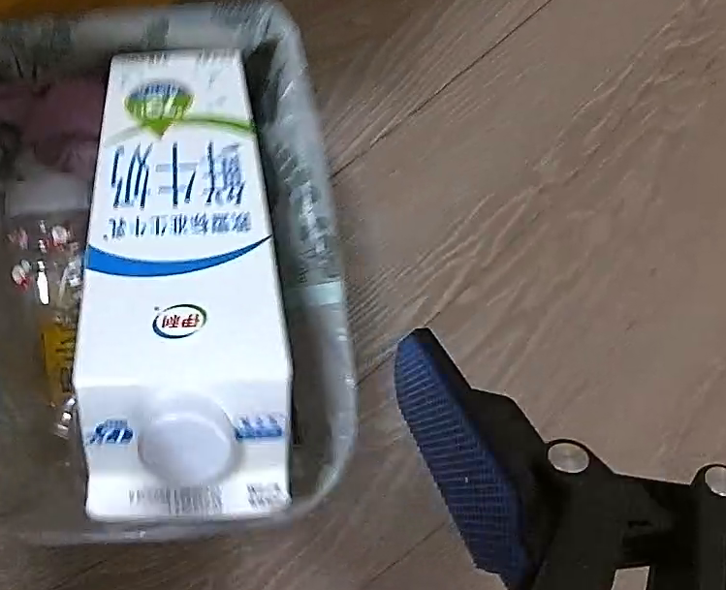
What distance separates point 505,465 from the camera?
8.8 centimetres

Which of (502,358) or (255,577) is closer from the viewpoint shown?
(255,577)

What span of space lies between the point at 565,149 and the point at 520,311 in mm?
159

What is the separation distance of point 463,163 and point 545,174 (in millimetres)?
83

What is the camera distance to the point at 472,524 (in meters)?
0.095

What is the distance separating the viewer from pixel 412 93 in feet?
1.653

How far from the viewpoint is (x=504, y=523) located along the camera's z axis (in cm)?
8.4

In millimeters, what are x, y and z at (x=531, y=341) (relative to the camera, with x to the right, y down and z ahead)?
(147, 43, 502)

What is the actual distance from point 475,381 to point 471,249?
10.8 centimetres

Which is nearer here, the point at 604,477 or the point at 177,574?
the point at 604,477

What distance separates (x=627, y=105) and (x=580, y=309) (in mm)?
220

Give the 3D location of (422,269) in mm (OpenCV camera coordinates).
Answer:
(48, -19, 487)

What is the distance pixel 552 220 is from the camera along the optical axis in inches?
20.48

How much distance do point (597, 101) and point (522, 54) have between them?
92 millimetres

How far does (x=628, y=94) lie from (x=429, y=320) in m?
0.325

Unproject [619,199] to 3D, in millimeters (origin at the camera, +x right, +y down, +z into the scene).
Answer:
(255, -79, 540)

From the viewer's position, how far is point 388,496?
461mm

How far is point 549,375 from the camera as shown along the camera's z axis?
50.3cm

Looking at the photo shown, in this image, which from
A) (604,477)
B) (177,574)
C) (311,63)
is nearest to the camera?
(604,477)

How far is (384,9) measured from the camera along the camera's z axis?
50.9 centimetres

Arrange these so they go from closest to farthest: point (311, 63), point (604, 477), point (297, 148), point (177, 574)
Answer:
point (604, 477) → point (297, 148) → point (177, 574) → point (311, 63)

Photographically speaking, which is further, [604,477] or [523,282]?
[523,282]

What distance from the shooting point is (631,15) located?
1.909 ft
